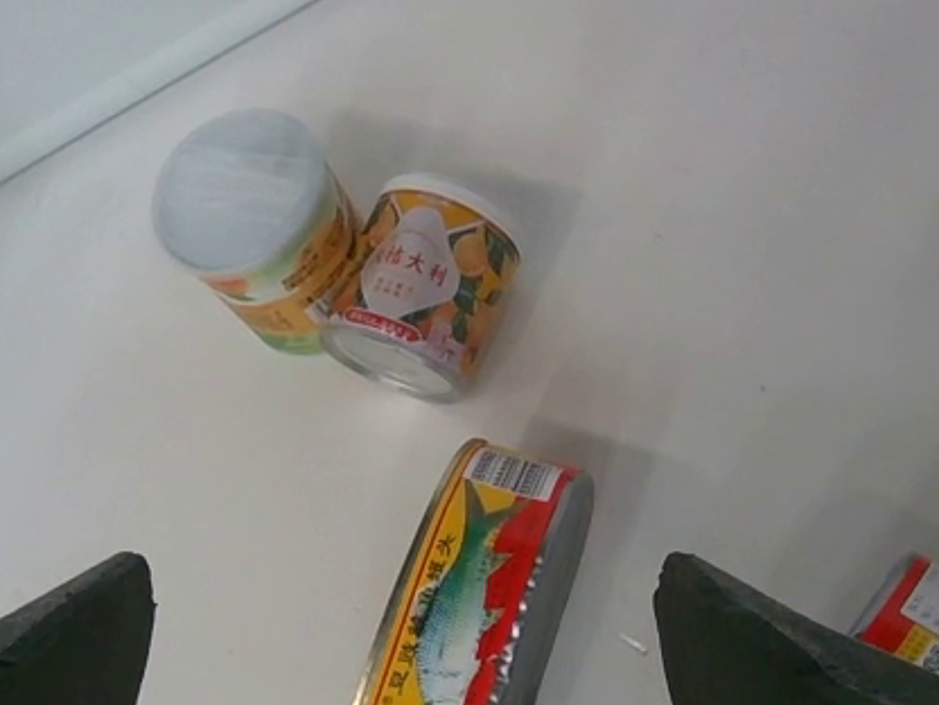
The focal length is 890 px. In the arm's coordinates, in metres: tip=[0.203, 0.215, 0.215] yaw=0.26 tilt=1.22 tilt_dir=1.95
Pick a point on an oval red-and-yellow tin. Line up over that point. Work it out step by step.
Oval red-and-yellow tin: at (463, 651)
Going straight down, the gripper lands at: (575, 670)
Offset right in the image: about -0.027 m
Offset up in the image: about 0.001 m
Image right, in the arm's axes = (cos(yaw), sin(yaw)) = (cos(0.26), sin(0.26)) = (0.966, 0.257)
Image up, in the arm's axes = (-sin(yaw), cos(yaw)) = (-0.257, 0.966)
Move = offset right * image right + offset up * image up = -0.027 * (0.966, 0.257) + 0.001 * (-0.257, 0.966) = (-0.026, -0.006) m
Target = tip + move = (0.203, 0.215) + (-0.026, -0.006) = (0.177, 0.209) m
Distance to move = sqrt((-0.026)^2 + (-0.006)^2) = 0.027 m
Lined up before moving (within 0.02 m)? 0.027 >= 0.02, so no
